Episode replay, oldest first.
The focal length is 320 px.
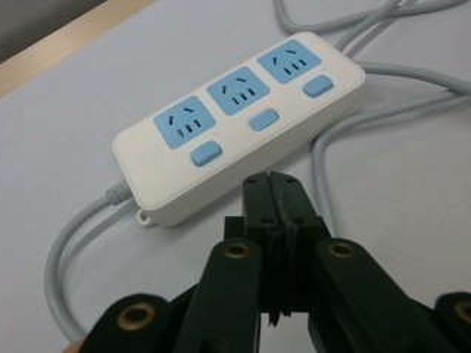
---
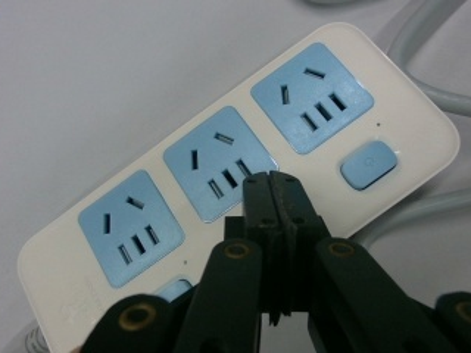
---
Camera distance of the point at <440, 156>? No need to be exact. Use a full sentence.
Relative to the camera, the point at <440, 156> sits at a depth of 108 mm.

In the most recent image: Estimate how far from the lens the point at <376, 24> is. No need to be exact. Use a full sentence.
The picture puts the point at <376, 24> at a depth of 154 mm.

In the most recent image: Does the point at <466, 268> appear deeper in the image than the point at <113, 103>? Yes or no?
no

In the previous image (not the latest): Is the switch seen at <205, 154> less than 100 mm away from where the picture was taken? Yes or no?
no

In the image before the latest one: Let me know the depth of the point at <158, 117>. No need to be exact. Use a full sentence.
The distance between the camera and the point at <158, 117> comes out to 220 mm.

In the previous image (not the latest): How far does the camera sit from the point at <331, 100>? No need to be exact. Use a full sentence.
In camera coordinates, the point at <331, 100> has a depth of 200 mm.

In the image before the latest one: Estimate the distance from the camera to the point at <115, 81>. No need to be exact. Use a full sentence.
The point at <115, 81> lies at roughly 294 mm from the camera.

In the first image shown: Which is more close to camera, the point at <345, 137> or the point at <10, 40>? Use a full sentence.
Checking the point at <345, 137> against the point at <10, 40>, the one with less depth is the point at <345, 137>.

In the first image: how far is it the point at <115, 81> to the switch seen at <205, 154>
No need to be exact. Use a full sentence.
As the crow flies, the point at <115, 81> to the switch seen at <205, 154> is 155 mm.

